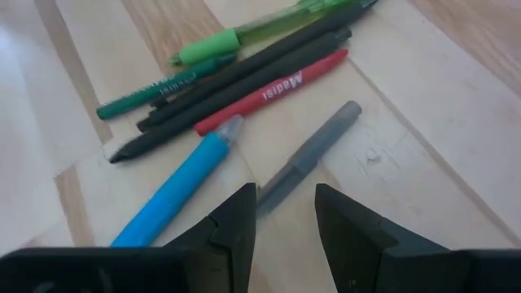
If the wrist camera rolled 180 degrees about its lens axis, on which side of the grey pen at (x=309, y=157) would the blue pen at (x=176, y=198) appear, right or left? right
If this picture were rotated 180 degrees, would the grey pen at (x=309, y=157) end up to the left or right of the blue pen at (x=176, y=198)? left
